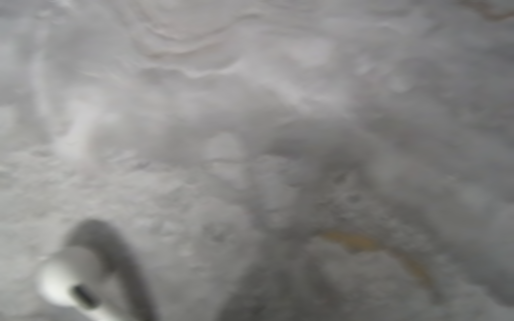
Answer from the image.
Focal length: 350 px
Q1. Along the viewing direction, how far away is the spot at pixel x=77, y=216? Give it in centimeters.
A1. I'd estimate 10.6cm.

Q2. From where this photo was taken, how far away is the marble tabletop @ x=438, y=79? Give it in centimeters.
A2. 10.0cm from the camera.

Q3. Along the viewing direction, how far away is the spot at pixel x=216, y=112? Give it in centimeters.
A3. 10.4cm.

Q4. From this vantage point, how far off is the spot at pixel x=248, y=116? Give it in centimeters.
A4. The depth is 10.3cm.

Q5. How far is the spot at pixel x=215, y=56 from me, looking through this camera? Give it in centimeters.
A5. About 10.5cm from the camera.

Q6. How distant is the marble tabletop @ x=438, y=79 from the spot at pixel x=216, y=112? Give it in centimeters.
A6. My estimate is 6.6cm.

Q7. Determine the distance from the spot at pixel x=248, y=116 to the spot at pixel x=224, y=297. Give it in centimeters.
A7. Around 5.0cm.

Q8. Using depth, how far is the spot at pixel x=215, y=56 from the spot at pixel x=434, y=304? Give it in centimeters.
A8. About 9.3cm, straight-line.

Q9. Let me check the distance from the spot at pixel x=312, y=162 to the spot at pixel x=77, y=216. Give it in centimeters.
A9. Roughly 7.2cm in a straight line.

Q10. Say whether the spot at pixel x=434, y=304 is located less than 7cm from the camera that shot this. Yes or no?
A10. no

